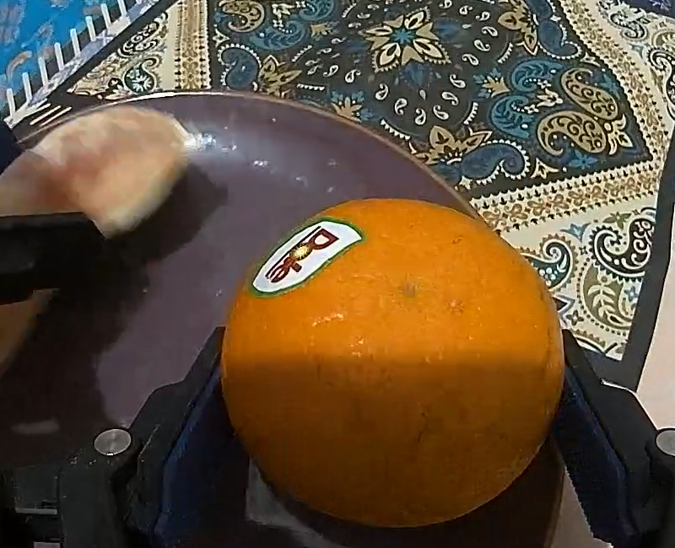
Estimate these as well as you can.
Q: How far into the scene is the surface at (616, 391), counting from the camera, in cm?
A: I'd say 8.5 cm.
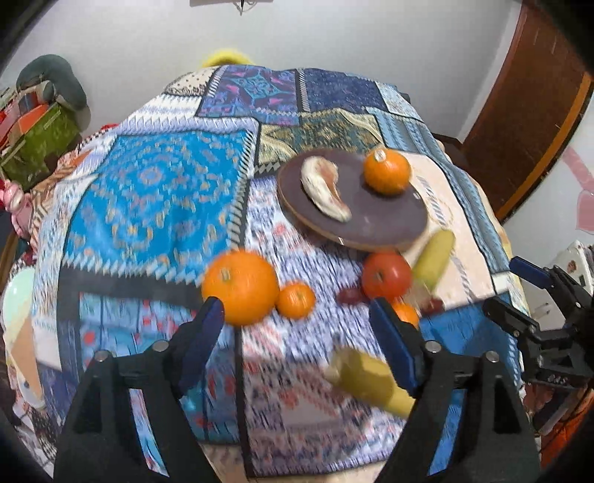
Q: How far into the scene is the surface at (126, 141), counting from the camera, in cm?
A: I'd say 27.8 cm.
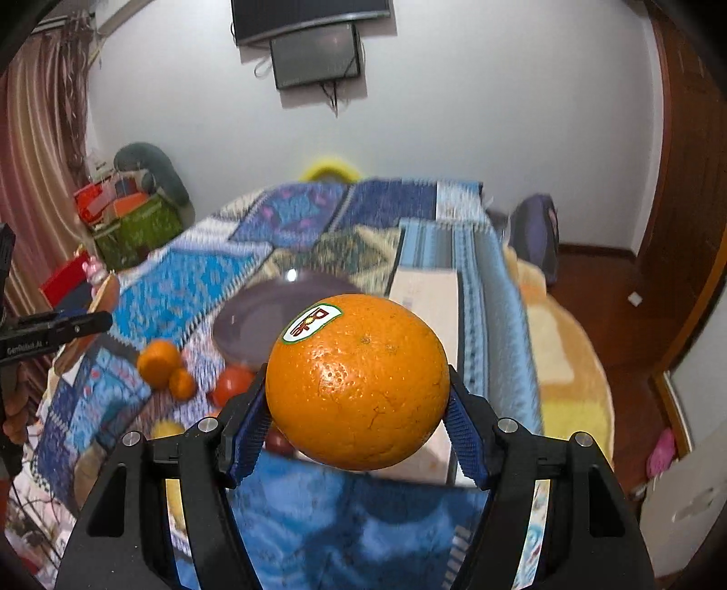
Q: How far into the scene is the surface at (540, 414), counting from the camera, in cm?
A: I'd say 20.5 cm.
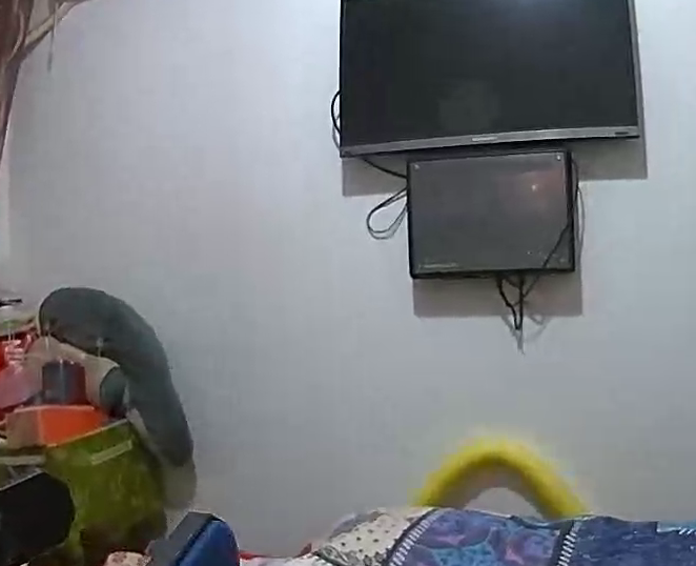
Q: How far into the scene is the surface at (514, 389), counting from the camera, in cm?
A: I'd say 152.1 cm.
